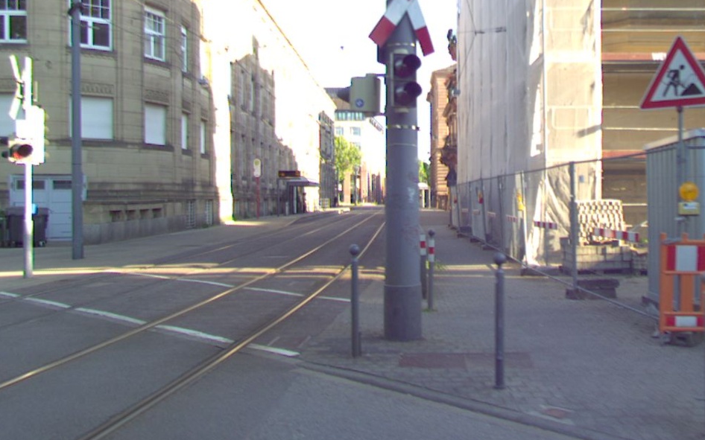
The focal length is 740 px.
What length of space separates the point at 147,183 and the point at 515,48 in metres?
20.3

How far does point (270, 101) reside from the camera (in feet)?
200

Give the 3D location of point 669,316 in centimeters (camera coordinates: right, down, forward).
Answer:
(379, 113, 854)

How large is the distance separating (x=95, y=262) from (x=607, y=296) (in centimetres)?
1528

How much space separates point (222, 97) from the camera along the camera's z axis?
4484 cm

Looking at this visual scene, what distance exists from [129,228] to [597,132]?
19745 millimetres

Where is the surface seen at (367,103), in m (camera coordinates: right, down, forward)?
(0.18, -1.21, 7.96)

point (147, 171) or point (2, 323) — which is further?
point (147, 171)

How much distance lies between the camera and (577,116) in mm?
18233

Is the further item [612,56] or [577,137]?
[577,137]

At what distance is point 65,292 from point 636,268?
1031 centimetres

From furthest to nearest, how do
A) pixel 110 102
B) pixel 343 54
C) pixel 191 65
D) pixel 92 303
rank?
1. pixel 191 65
2. pixel 110 102
3. pixel 343 54
4. pixel 92 303

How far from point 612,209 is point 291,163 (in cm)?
5856

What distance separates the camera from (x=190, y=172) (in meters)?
38.3

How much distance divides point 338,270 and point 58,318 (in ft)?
24.2

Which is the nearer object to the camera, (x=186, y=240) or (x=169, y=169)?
(x=186, y=240)

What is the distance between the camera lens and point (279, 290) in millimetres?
13102

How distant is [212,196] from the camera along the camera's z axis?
4190 centimetres

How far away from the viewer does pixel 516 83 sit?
1788 centimetres

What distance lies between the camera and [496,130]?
21248 millimetres

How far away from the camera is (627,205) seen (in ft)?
53.5

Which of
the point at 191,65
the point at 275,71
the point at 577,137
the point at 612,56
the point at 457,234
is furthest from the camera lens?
the point at 275,71

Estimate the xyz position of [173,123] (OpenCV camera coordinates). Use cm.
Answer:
(-810, -431, 3523)
